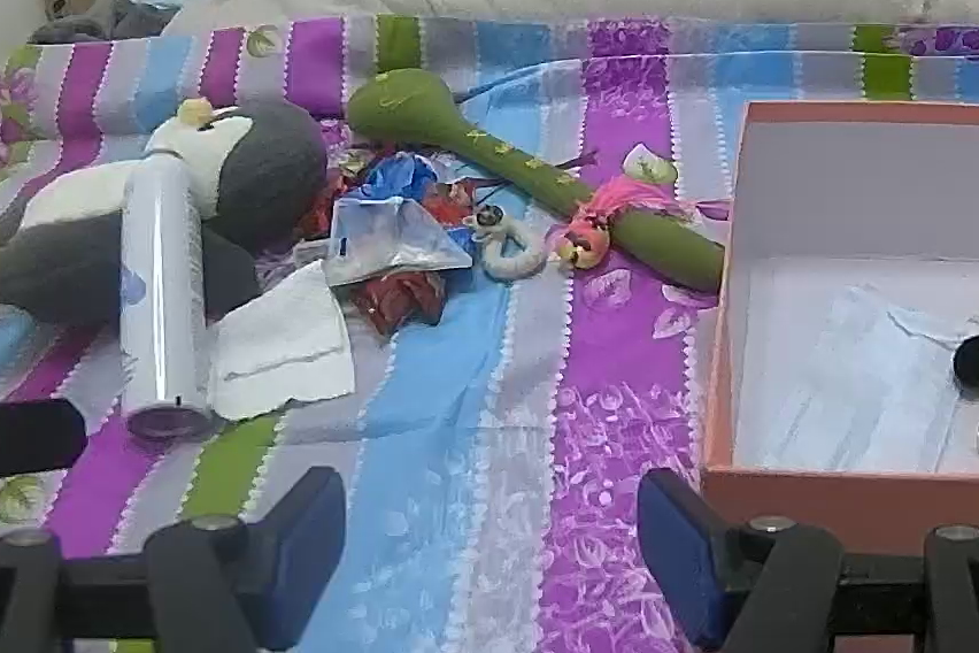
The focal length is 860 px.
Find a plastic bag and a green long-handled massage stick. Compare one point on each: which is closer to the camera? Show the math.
Plastic bag: at (386, 245), depth ≈ 57.8 cm
Green long-handled massage stick: at (536, 170), depth ≈ 65.7 cm
Comparison: 57.8 < 65.7
Closer: plastic bag
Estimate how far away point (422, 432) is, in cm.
48.0
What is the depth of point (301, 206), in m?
0.68
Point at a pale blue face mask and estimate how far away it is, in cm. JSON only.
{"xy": [869, 377], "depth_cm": 44.7}
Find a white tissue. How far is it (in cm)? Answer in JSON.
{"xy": [288, 343], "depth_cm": 57.4}
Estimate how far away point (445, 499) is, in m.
0.45
